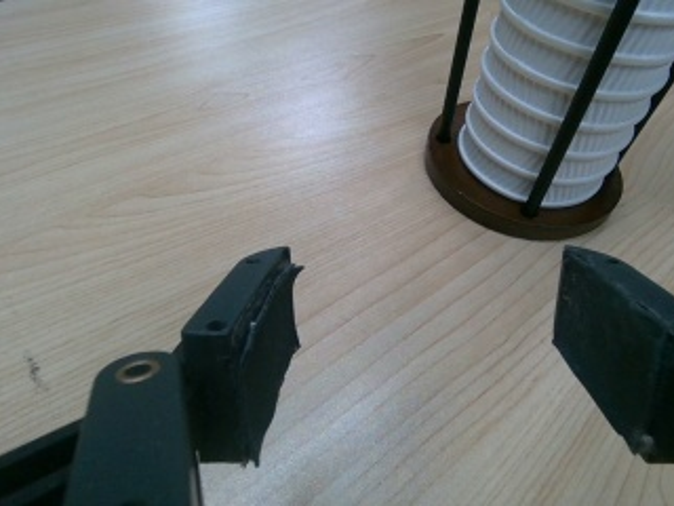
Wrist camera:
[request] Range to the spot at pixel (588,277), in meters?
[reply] 0.08 m.
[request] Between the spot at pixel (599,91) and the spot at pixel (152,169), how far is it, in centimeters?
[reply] 21 cm.
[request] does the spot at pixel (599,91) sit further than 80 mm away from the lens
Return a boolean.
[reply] True
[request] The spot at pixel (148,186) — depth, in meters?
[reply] 0.23 m.
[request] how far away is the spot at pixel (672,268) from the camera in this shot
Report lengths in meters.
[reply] 0.21 m.
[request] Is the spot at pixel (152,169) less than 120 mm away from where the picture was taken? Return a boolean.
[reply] False
